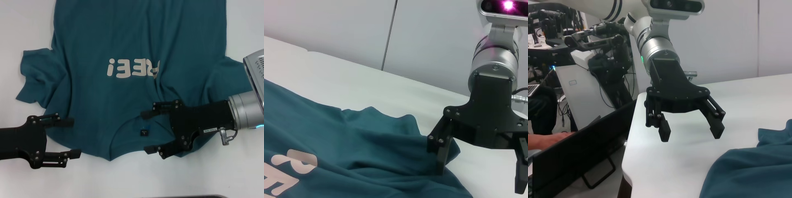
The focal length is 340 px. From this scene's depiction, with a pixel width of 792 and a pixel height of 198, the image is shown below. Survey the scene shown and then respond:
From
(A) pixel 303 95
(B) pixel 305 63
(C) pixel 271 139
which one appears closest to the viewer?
(C) pixel 271 139

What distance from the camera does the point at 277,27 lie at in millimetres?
963

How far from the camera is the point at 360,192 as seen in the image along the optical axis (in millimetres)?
364

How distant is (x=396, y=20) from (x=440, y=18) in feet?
0.375

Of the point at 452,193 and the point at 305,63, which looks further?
the point at 305,63

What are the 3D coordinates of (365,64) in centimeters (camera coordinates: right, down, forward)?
(-8.3, -9.5, 92.7)

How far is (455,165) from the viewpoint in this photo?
0.489 meters

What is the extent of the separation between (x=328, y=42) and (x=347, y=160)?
0.604 meters

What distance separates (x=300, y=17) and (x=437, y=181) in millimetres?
694

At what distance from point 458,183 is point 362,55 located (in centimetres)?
58.1

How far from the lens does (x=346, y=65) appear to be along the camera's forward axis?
866 mm

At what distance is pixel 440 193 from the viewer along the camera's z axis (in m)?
0.390

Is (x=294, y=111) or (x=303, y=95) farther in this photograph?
(x=303, y=95)

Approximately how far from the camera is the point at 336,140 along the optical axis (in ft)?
1.430

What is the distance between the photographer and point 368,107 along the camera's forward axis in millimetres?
600

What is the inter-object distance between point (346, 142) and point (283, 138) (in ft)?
0.255

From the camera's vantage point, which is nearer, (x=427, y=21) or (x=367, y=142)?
(x=367, y=142)

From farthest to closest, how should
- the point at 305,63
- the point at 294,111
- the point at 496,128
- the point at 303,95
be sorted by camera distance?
1. the point at 305,63
2. the point at 303,95
3. the point at 294,111
4. the point at 496,128

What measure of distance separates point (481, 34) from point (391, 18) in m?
0.231

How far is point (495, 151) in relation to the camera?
0.569 metres

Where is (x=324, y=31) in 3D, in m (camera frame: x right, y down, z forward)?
(-0.196, -0.186, 0.933)

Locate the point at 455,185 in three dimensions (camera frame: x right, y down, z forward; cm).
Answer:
(7.3, 10.7, 41.1)

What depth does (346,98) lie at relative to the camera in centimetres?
64.7
